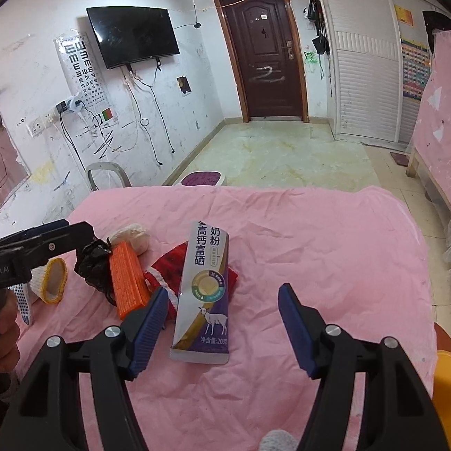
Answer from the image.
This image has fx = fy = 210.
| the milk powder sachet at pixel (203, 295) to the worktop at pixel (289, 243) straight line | 104 millimeters |
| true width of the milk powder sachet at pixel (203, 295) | 39 millimeters |
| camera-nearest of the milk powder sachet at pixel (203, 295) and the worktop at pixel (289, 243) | the milk powder sachet |
